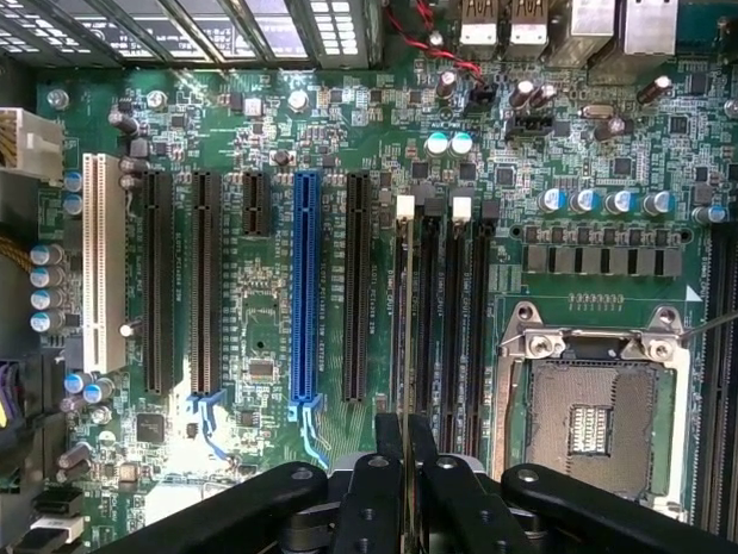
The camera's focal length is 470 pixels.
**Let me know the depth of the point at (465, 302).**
7.4 inches

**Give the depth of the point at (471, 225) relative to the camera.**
7.3 inches

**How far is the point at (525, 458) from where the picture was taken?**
7.5 inches

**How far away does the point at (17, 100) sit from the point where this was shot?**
7.4 inches

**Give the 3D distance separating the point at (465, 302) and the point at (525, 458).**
2.7 inches

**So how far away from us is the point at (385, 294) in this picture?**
7.5 inches

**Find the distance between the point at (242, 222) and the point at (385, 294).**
2.5 inches

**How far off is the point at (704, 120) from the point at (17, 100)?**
10.8 inches

